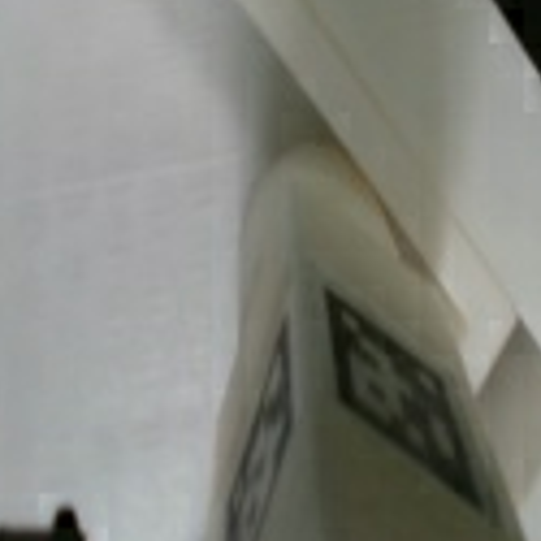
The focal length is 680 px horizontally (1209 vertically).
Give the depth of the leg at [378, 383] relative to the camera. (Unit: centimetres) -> 8.5 cm.
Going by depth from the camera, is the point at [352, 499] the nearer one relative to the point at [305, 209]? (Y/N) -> Y.
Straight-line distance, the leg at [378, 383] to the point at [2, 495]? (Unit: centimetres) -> 10.2 cm.
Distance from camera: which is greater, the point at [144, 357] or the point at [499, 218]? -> The point at [144, 357].
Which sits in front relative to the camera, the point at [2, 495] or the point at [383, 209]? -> The point at [383, 209].
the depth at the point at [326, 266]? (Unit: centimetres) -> 10.2 cm.
